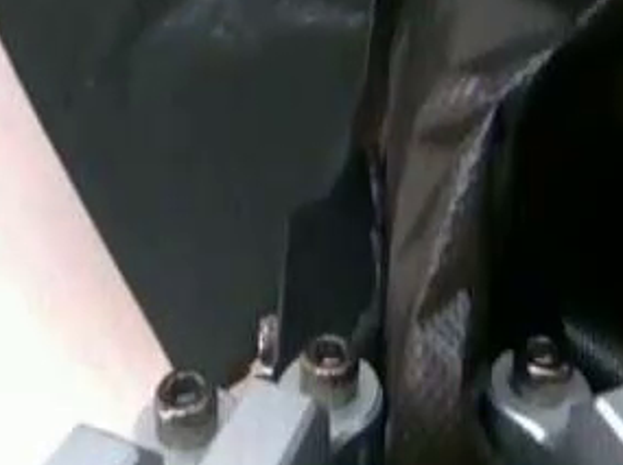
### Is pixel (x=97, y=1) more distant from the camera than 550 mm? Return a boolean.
False

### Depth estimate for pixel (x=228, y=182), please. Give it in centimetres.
Depth: 29.2 cm.

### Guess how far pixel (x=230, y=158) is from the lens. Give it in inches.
Around 11.5 in.

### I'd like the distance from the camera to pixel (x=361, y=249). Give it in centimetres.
Close to 11.4 cm.

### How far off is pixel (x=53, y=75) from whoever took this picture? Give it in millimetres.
Estimated at 245 mm.

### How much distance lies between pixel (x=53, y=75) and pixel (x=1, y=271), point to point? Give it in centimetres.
~11.4 cm

